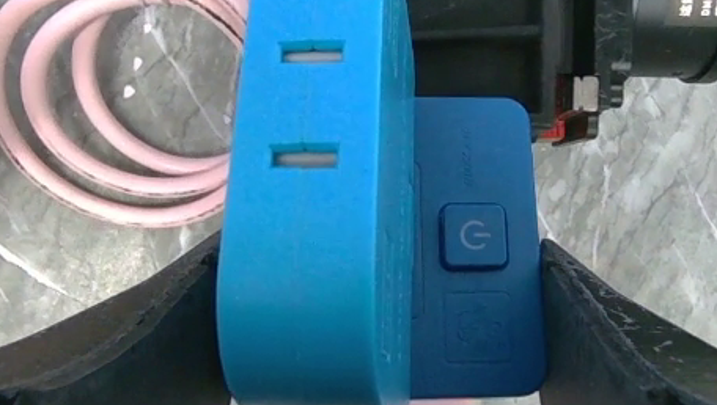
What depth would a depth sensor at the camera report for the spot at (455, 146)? 13.6 centimeters.
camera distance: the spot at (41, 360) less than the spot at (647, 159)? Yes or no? Yes.
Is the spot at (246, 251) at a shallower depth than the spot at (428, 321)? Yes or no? Yes.
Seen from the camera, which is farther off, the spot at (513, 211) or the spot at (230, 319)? The spot at (513, 211).
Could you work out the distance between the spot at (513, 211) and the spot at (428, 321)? 2.7 centimeters.
